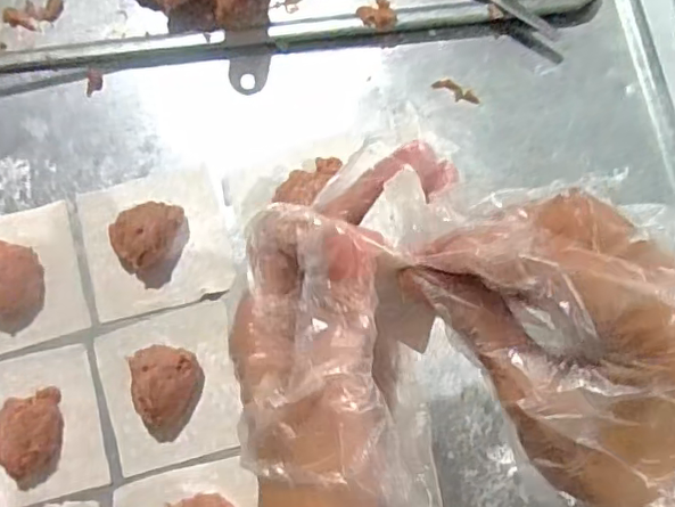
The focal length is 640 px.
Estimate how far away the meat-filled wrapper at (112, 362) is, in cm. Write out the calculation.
Endpoints: (156, 314), (191, 459)
Real span ≈ 7.9 cm
Apparent span = sqrt((191 - 156)^2 + (459 - 314)^2) = 149 px
Depth = focal length * real span / apparent span = 640 * 7.9 / 149 = 33.9 cm
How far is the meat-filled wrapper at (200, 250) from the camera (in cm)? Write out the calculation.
Endpoints: (85, 258), (229, 227)
Real span ≈ 8.1 cm
Apparent span = sqrt((229 - 85)^2 + (258 - 227)^2) = 147 px
Depth = focal length * real span / apparent span = 640 * 8.1 / 147 = 35.3 cm
